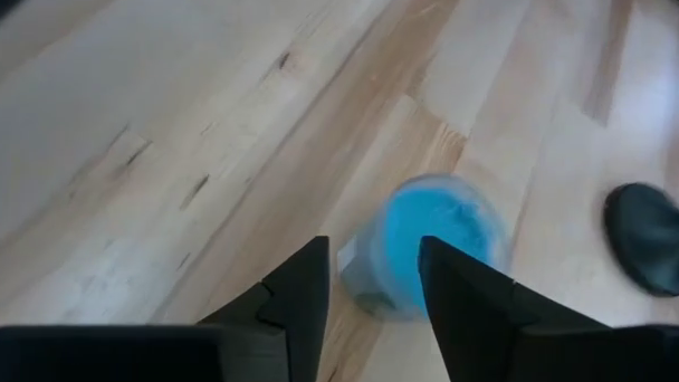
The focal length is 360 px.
Farther one, the spot at pixel (612, 187) or the spot at pixel (219, 372)? Reply in plain English.
It's the spot at pixel (612, 187).
From where this photo was taken, how far away is the spot at pixel (254, 12)? Reply in plain English.
Looks like 18 cm.
Depth estimate for the spot at pixel (599, 78), please. Reply in plain English.
Roughly 26 cm.
Let me know the depth of the spot at pixel (649, 18). Reply in plain English.
Around 31 cm.
What's the z-distance of the spot at pixel (522, 58) from the camera? Reply in plain English.
Maybe 24 cm.
5 cm: is the spot at pixel (526, 313) farther than that from the camera?
Yes
